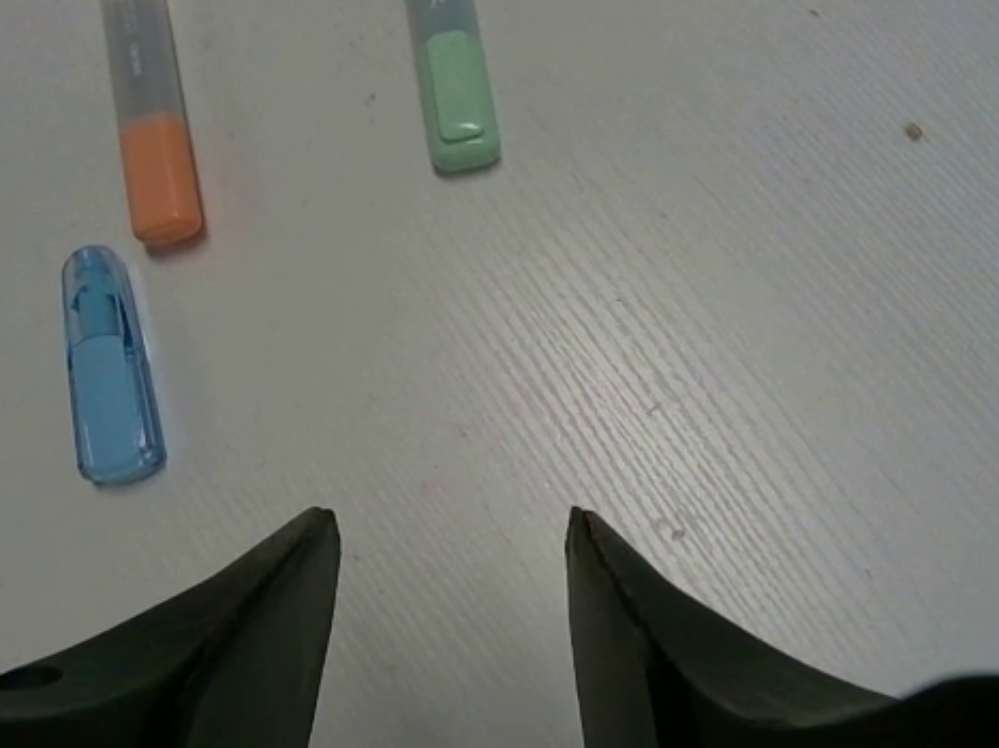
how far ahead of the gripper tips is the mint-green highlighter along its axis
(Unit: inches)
8.3 inches
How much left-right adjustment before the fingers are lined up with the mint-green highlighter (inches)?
Left 0.4 inches
